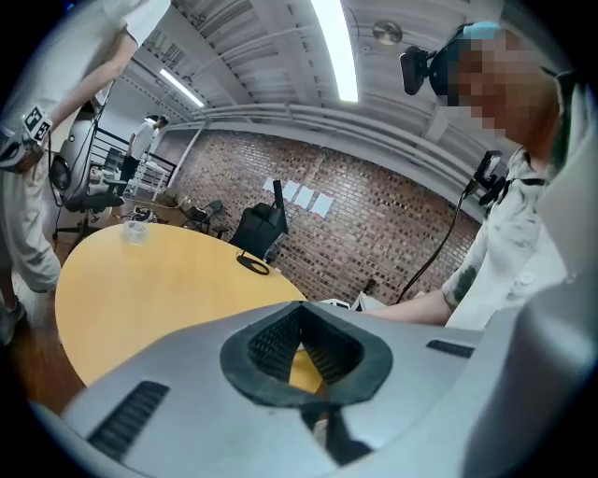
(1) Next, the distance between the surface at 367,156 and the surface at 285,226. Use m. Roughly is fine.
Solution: roughly 1.77 meters
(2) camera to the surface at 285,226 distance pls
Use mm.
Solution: Its depth is about 825 millimeters.
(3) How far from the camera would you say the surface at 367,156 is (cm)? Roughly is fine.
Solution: It's roughly 174 centimeters from the lens.
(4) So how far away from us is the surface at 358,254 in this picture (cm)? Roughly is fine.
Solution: 167 centimeters from the camera.
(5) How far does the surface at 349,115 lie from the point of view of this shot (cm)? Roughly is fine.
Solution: About 135 centimeters from the camera.
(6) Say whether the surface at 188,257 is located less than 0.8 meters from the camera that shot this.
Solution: Yes
